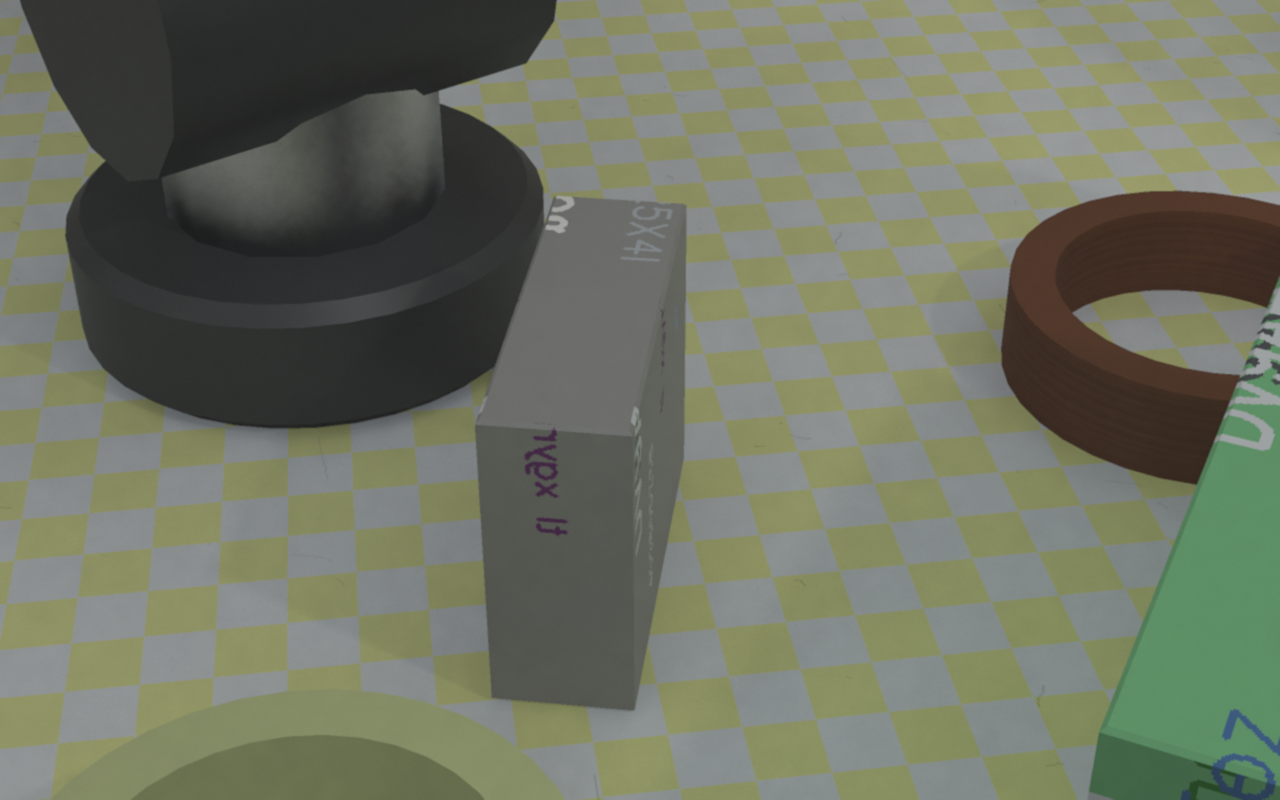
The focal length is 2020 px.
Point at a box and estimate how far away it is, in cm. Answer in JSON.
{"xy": [584, 453], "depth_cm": 36.7}
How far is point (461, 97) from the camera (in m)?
0.63
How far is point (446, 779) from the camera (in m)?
0.36
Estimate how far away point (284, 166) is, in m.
0.47
